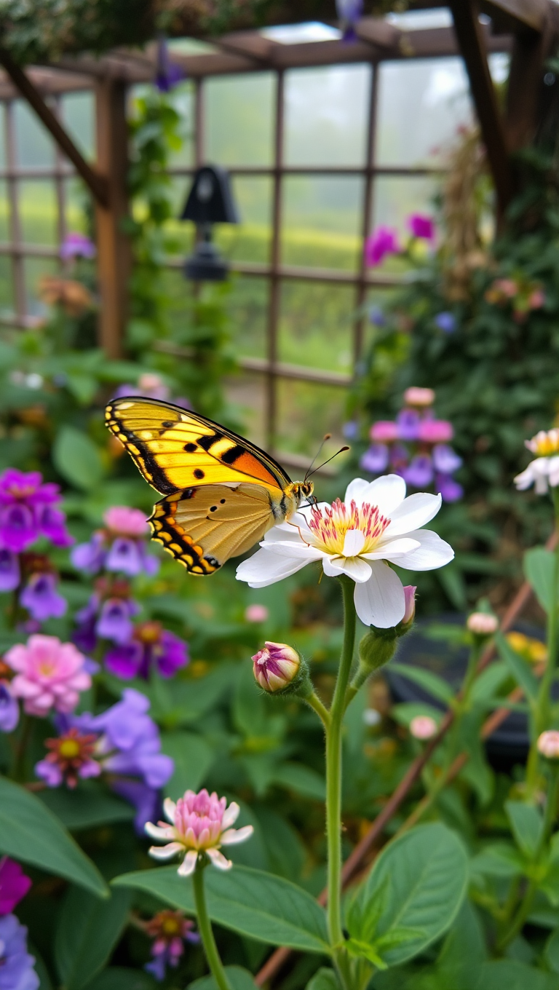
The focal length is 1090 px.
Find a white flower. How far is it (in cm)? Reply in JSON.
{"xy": [357, 546], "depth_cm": 31.1}
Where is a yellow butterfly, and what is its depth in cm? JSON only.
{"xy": [204, 482], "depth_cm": 41.3}
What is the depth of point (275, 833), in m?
0.52
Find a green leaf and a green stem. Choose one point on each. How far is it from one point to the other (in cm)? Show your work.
Green leaf: at (244, 904), depth ≈ 33.7 cm
Green stem: at (335, 769), depth ≈ 31.8 cm
Offset in the image plane ≈ 5.4 cm
Depth offset = 33.7 − 31.8 = 1.9 cm
Straight-line distance = √(offset in the image plane² + depth offset²) = √(5.4² + 1.9²) = 5.7 cm
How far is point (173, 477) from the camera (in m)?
0.41
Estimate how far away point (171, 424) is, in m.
0.41
